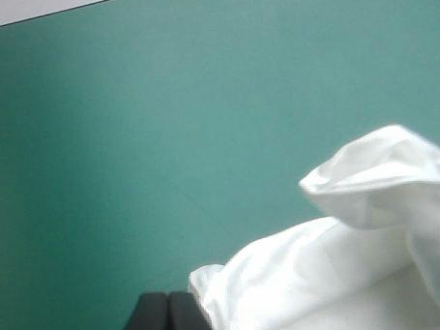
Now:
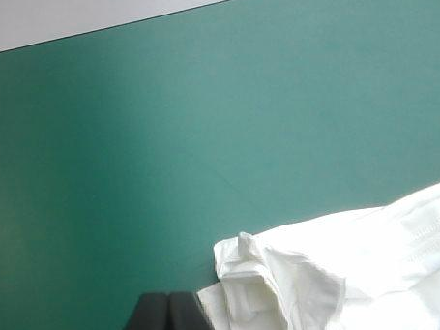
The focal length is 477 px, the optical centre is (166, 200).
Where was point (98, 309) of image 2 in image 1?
out of view
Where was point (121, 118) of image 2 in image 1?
[62, 124]
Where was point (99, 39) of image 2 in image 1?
[30, 31]
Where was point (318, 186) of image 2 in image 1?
[282, 193]
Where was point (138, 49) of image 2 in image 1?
[77, 43]
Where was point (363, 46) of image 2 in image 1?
[319, 37]
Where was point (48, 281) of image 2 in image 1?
out of view
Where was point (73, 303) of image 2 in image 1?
out of view
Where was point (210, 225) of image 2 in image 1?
[169, 243]
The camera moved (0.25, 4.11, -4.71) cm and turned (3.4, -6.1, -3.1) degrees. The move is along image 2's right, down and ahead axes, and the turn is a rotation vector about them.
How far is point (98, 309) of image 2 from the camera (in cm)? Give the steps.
In image 1: out of view, so can't triangulate
Depth ≈ 44.6 cm
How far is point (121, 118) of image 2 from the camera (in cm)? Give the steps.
In image 1: (62, 124)
Lens distortion: small
Without the rotation = (62, 124) rotated by (-3.4, 6.1, 3.1) degrees = (118, 150)
Parallax in y = 150 - 118 = 32 px
Pixels from centre = 150 - 200 = -50 px
Depth = (focal length × move down - pixels from centre × move ahead) / parallax = (477 × 4.11 - (-50) × (-4.71)) / 32 = (1960.47 - 235.5) / 32 = 1724.97 / 32 = 53.9 cm
